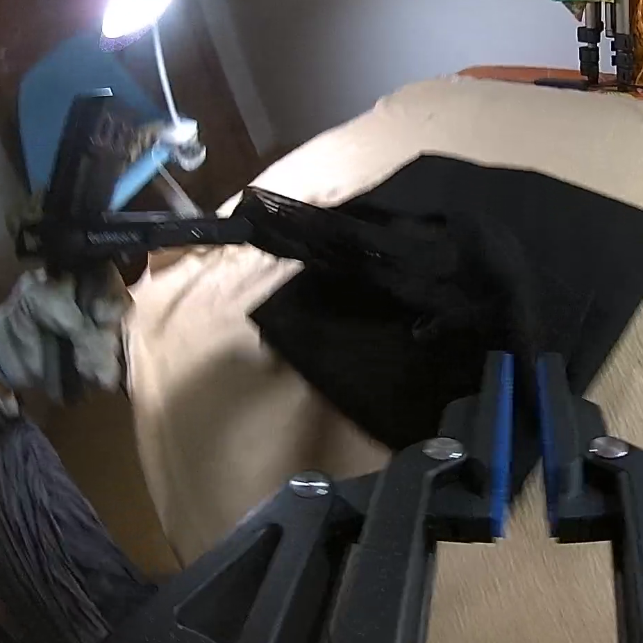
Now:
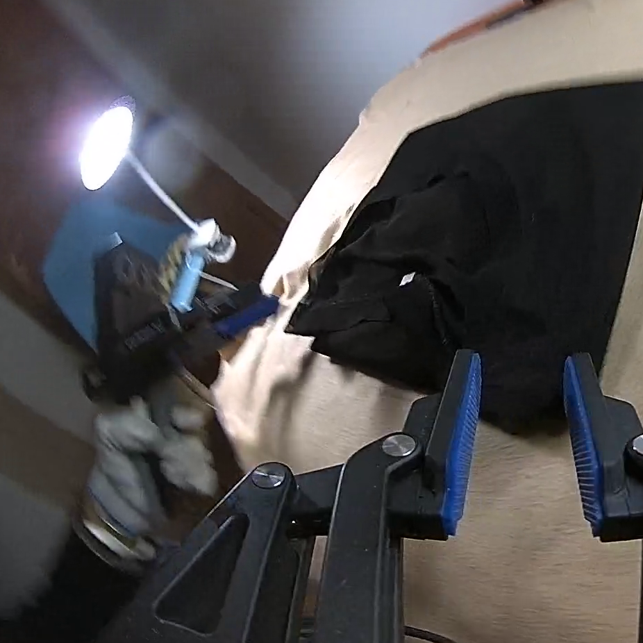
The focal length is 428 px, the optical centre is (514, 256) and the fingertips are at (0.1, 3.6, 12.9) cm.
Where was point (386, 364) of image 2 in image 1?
[323, 376]
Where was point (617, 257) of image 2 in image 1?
[580, 378]
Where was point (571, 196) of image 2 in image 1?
[562, 302]
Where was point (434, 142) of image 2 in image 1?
[447, 177]
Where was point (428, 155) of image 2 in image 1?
[436, 188]
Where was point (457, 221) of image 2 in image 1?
[449, 273]
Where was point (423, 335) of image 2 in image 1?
[377, 364]
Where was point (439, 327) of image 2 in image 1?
[398, 365]
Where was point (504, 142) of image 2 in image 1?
[516, 215]
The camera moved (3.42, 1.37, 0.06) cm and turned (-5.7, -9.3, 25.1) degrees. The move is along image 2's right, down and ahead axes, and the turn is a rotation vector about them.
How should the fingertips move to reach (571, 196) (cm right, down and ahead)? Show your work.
Same point in image 1: (562, 302)
Lens distortion: small
Without the rotation = (562, 302) rotated by (5.7, 9.3, -25.1) degrees = (638, 221)
Shift in x = 638 − 571 = 67 px
Pixels from centre = 638 − 514 = 124 px
Depth = (focal length × move right − pixels from centre × move ahead) / shift = (428 × 3.42 − 124 × 0.06) / 67 = (1463.76 − 7.44) / 67 = 1456.32 / 67 = 21.7 cm
Right of the camera = (x − centre x) × depth / focal length = (571 − 514) × 21.7 / 428 = 2.9 cm
Down from the camera = (y − centre y) × depth / focal length = (196 − 256) × 21.7 / 428 = -3.0 cm
Offset = (right, down, depth) − fingertips = (2.9, -3.0, 21.7) − (0.1, 3.6, 12.9) = (2.8, -6.6, 8.8) cm
Between the fingers? no
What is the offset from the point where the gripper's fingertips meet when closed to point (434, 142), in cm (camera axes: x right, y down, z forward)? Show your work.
Same point in image 1: (447, 177)
Lens distortion: small
Without the rotation = (447, 177) rotated by (5.7, 9.3, -25.1) degrees = (478, 157)
Shift in x = 478 − 434 = 44 px
Pixels from centre = 478 − 514 = -36 px
Depth = (focal length × move right − pixels from centre × move ahead) / shift = (428 × 3.42 − (-36) × 0.06) / 44 = (1463.76 − (-2.16)) / 44 = 1465.92 / 44 = 33.3 cm
Right of the camera ≈ -6.5 cm
Down from the camera ≈ -9.2 cm
Offset = (right, down, depth) − fingertips = (-6.5, -9.2, 33.3) − (0.1, 3.6, 12.9) = (-6.6, -12.8, 20.4) cm
Between the fingers? no
